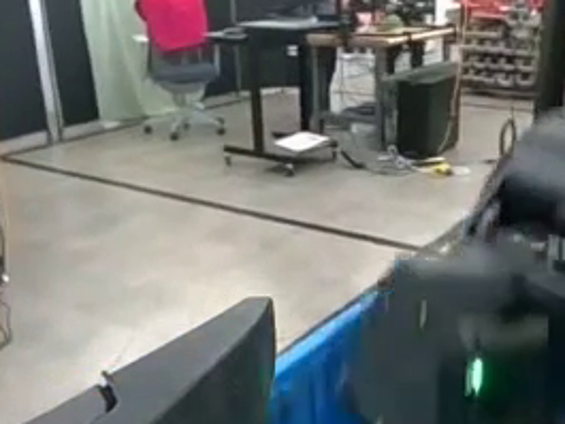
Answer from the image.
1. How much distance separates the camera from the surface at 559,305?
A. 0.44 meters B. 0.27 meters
B
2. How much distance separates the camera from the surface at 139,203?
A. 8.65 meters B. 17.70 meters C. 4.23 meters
C
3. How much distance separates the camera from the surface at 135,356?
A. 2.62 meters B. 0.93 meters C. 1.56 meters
A
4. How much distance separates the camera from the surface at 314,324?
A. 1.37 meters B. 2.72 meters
B
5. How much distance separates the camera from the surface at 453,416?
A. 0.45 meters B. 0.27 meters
B
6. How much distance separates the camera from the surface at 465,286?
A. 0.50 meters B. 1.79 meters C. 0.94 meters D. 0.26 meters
D
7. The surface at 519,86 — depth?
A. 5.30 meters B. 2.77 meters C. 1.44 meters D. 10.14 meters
A
